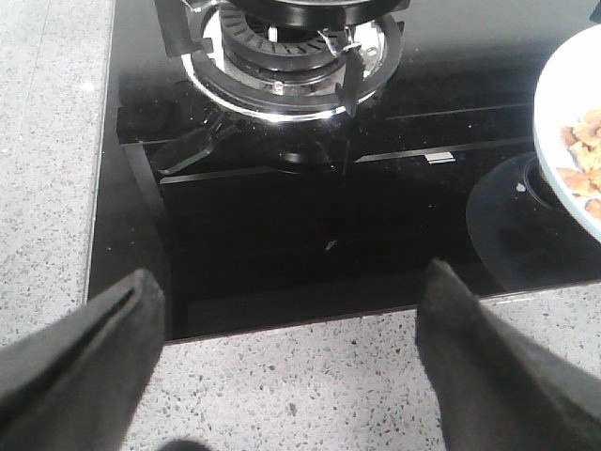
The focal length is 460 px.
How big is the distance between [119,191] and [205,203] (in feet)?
0.191

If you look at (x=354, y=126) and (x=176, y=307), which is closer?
(x=176, y=307)

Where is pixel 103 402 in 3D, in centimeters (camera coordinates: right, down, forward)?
(-3.6, 3.6, 8.4)

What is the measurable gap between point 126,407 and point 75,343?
0.087ft

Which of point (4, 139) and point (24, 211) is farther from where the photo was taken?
point (4, 139)

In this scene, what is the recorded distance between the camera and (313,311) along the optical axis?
0.265 m

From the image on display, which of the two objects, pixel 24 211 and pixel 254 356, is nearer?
pixel 254 356

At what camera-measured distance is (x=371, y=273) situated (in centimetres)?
28.0

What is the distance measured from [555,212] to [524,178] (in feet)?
0.100

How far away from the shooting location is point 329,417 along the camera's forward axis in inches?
9.27

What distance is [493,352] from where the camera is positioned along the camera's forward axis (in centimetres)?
8.3

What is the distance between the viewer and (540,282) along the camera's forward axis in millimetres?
279

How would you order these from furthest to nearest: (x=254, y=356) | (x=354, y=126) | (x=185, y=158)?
(x=354, y=126) → (x=185, y=158) → (x=254, y=356)

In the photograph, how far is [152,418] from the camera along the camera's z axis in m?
0.233

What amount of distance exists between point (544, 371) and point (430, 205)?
0.242m

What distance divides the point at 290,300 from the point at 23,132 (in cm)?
23.5

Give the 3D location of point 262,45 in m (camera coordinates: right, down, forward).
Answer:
(-0.029, -0.118, 0.343)

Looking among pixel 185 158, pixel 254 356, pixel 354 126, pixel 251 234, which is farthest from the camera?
pixel 354 126

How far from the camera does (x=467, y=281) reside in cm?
27.9

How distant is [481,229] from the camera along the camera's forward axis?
0.980 feet

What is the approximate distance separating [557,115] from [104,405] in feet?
0.979

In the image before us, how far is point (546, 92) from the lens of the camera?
284 millimetres

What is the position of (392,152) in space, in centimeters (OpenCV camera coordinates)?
(6.6, -3.8, 33.3)
